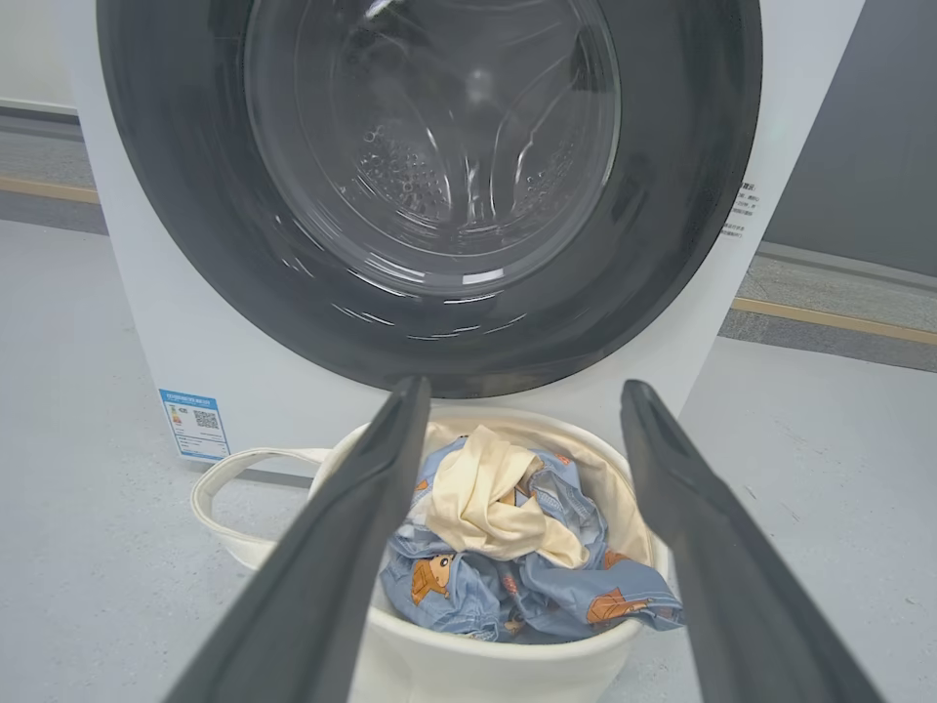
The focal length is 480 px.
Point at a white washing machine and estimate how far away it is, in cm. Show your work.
Position in the image: (431, 186)
Endpoints: (110, 230), (763, 230)
Size in the image = 763 - 110 = 653 px
True size: about 60.0 cm
Distance = focal length * true size / size in the image = 480 * 60.0 / 653 = 44.1 cm
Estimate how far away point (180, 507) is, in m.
0.581
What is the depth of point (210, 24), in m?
0.340
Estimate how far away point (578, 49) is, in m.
0.344
